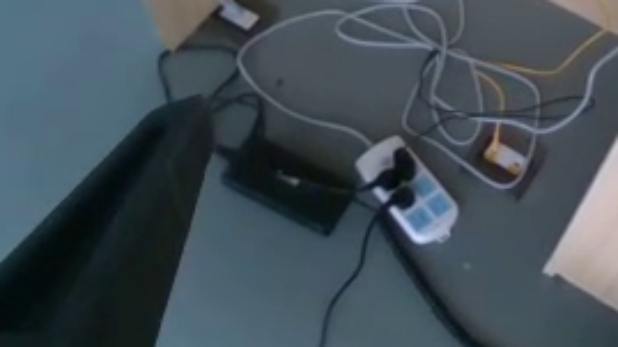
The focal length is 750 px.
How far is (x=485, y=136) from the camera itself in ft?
3.402

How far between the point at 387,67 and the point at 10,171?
51.2 cm

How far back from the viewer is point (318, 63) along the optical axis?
3.644 feet

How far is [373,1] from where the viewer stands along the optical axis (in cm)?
114.5

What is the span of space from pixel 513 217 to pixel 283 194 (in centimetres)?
30.6

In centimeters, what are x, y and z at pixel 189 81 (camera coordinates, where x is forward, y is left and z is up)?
(113.4, 16.5, 13.4)

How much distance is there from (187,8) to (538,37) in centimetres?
50.8

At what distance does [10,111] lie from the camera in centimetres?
110.7

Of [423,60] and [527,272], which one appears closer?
[527,272]

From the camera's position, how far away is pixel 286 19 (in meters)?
1.142

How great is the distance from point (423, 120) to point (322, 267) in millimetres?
247

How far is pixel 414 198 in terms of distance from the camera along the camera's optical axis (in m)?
1.008

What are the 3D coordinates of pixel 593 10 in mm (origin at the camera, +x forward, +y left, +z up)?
(1071, -420, 243)

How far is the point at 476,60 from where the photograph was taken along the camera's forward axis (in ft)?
3.563

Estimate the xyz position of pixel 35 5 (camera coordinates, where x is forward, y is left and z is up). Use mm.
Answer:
(1185, 387, 246)

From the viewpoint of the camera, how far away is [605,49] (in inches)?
42.71

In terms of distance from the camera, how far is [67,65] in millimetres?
1137

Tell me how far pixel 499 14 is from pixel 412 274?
42.3 centimetres

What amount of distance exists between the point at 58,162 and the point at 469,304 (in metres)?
0.565
